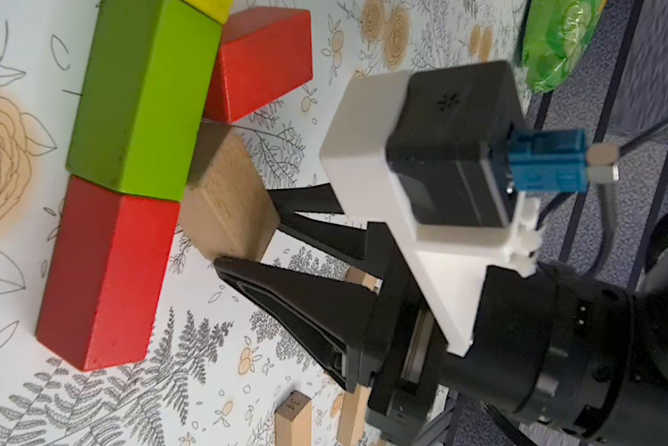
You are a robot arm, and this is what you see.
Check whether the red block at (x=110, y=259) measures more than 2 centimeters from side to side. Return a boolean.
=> true
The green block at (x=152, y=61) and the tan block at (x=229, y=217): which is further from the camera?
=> the tan block
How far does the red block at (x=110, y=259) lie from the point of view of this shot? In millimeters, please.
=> 171 millimeters
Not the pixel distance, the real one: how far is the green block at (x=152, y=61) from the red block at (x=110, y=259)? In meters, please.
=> 0.061 meters
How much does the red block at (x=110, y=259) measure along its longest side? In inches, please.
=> 2.2 inches
